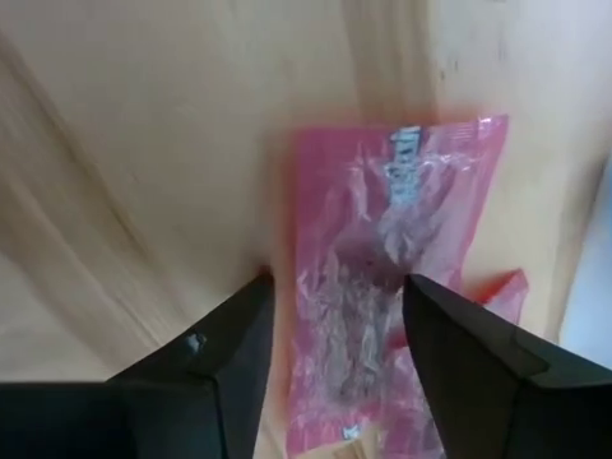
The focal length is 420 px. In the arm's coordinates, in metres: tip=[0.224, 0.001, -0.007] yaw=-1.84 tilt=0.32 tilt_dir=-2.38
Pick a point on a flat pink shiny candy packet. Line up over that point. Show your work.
Flat pink shiny candy packet: at (394, 242)
Spot straight below the gripper: (348, 294)
Offset right in the picture ≈ 0.013 m
Offset up in the picture ≈ 0.013 m
Picture right, in the arm's axes = (cos(yaw), sin(yaw)) = (cos(-1.84), sin(-1.84)) = (-0.266, -0.964)
Picture up, in the arm's axes = (-sin(yaw), cos(yaw)) = (0.964, -0.266)
Move = offset right × picture right + offset up × picture up = 0.013 × (-0.266, -0.964) + 0.013 × (0.964, -0.266) = (0.009, -0.016) m
New position = tip + move = (0.224, 0.001) + (0.009, -0.016) = (0.233, -0.015) m
Distance to move = √(0.009² + (-0.016)²) = 0.018 m
Lined up already (within 0.02 m)? 0.018 < 0.02, so yes
